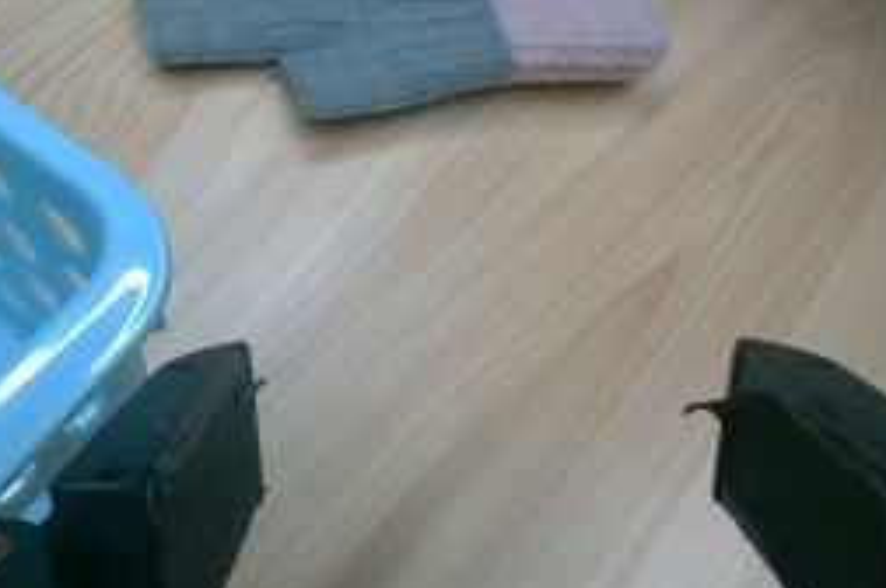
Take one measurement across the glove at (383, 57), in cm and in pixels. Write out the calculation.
Real span ≈ 15.4 cm
Endpoints: (152, 57), (660, 57)
Span in the image = 660 − 152 = 508 px
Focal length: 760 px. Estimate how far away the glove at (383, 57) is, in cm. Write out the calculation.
Depth = focal length × real span / span in the image = 760 × 15.4 / 508 = 23.0 cm
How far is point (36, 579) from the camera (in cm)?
6.7
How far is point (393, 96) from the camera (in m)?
0.215
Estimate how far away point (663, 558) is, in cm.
18.2
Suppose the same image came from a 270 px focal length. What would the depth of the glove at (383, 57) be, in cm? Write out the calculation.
Depth = focal length × real span / span in the image = 270 × 15.4 / 508 = 8.2 cm
